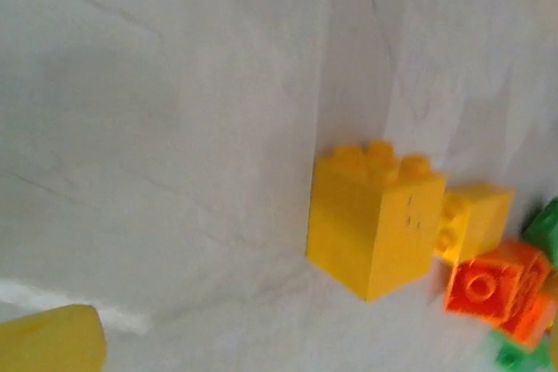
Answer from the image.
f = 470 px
Does shifting the gripper rightward move it toward the orange lego @ (490,287)? (Y/N)
Y
which way should the gripper go, right or left, to give the yellow lego @ (374,228) more room?
left
Ignoring horizontal offset, is the yellow lego @ (374,228) down or up from the orange lego @ (490,287) in the frame?
up
Versus the orange lego @ (490,287), is the yellow lego @ (374,228) closer or farther in camera depth?
closer
